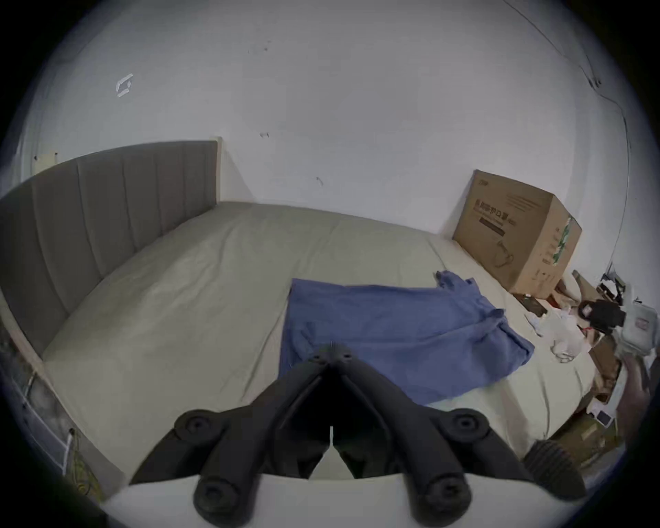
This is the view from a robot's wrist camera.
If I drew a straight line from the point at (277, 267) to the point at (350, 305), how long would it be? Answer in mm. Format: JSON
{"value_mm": 220}

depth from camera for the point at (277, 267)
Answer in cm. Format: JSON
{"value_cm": 50.9}

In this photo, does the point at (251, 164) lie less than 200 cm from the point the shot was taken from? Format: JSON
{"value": true}

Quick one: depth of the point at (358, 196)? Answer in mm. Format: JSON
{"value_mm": 1049}

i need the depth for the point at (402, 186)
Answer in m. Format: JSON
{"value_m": 1.014}

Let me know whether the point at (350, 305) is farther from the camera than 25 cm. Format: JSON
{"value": true}

